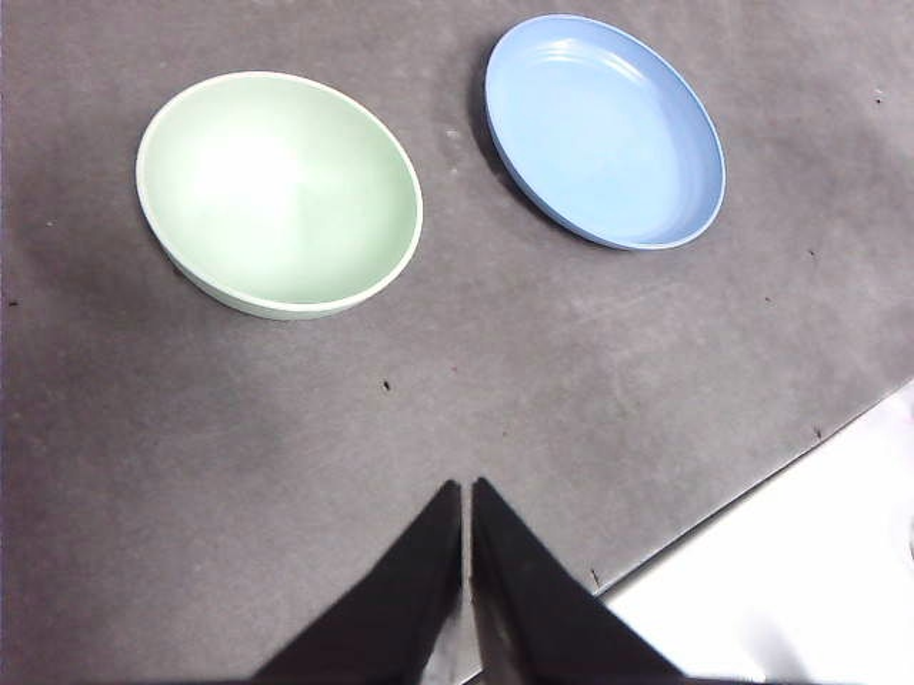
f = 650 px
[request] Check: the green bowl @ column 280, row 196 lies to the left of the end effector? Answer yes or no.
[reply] Yes
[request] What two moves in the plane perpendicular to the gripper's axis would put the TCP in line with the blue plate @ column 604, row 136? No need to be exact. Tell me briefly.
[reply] Go 0.10 metres to the right and 0.05 metres up.
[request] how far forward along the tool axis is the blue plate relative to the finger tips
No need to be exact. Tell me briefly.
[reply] Around 0.42 metres forward.
